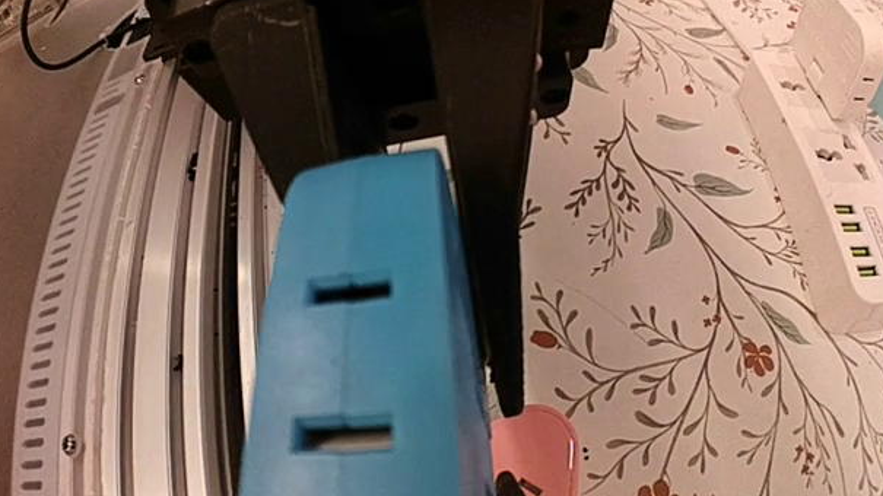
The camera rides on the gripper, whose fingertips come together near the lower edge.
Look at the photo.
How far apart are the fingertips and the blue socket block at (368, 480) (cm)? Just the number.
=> 7
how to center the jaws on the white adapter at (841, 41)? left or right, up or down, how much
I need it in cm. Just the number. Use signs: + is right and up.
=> (19, 10)
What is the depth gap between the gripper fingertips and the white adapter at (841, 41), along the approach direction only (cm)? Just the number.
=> 13
